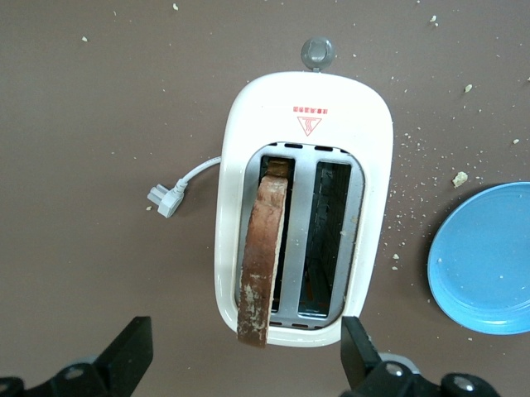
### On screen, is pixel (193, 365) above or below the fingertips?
below

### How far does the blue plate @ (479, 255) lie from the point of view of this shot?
approx. 41 cm

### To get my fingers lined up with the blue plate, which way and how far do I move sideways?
28 cm right

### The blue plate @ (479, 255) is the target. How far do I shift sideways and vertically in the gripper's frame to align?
28 cm right; 3 cm down

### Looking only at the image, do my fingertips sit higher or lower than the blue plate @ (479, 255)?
lower

